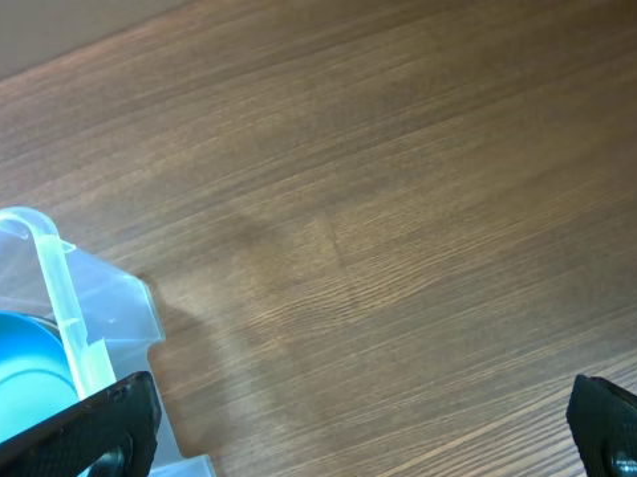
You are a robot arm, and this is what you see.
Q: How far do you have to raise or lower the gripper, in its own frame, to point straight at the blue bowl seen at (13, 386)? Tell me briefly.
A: You'd move 17.7 cm down.
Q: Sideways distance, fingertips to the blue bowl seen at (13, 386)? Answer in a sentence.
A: The horizontal offset in the image from the tool tip to the blue bowl seen at (13, 386) is 28.7 cm to the left.
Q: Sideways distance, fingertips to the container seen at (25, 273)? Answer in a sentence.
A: In the left-right direction, the container seen at (25, 273) is displaced from the claw by 25.6 cm to the left.
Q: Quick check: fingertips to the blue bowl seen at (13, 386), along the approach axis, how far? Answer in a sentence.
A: For the fingertips to be even with the blue bowl seen at (13, 386), the arm must advance 18.5 cm.
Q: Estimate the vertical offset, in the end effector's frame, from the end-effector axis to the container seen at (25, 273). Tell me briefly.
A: The gripper should go 8.3 cm down.
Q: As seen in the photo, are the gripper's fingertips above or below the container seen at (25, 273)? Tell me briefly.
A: The gripper's fingertips appear below the container seen at (25, 273) in the photo.
